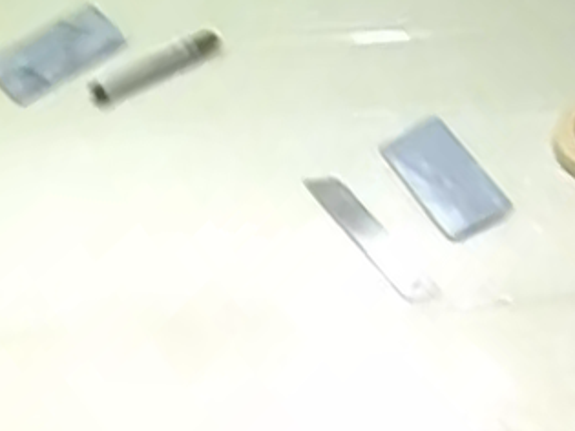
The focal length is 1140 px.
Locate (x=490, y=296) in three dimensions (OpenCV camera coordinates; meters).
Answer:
(0.109, 0.044, 0.607)

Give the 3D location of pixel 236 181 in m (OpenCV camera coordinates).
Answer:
(-0.029, -0.019, 0.662)

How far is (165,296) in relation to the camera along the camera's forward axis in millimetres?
627

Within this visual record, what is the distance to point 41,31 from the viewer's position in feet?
2.383

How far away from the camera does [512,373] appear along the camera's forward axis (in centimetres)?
58.1

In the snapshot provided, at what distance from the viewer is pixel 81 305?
2.045 feet

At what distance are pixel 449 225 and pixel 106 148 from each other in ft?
0.679

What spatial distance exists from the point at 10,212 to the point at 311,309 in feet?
0.589

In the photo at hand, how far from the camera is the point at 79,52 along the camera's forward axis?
71.1 cm

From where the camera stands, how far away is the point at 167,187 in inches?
26.14

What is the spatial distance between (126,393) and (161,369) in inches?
0.85

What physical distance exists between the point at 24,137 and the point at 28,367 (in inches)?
5.75

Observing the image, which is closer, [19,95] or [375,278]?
[375,278]

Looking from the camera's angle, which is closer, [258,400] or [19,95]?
[258,400]

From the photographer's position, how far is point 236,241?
0.642m

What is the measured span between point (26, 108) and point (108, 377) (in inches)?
7.16

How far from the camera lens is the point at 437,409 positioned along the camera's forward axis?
576 mm

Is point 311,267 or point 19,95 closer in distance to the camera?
point 311,267

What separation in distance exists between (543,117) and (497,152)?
0.036 m

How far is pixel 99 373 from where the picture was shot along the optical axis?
604 millimetres

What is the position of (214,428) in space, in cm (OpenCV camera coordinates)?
(-3.8, 11.0, 59.1)
